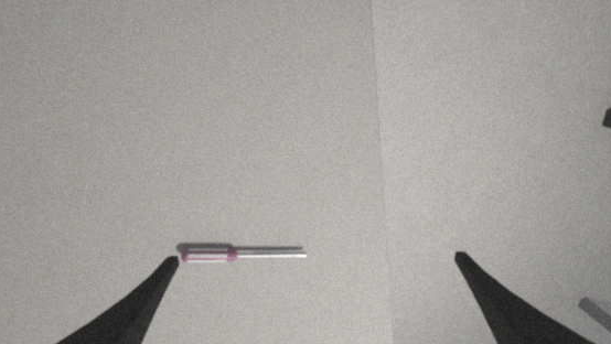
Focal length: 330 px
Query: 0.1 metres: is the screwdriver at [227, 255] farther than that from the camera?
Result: Yep
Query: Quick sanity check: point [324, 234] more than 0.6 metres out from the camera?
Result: Nope
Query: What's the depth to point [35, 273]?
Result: 0.272 metres
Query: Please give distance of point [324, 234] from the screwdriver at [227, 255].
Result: 0.101 metres
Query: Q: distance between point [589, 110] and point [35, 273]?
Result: 1.846 metres
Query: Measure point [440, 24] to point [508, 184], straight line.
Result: 0.828 metres
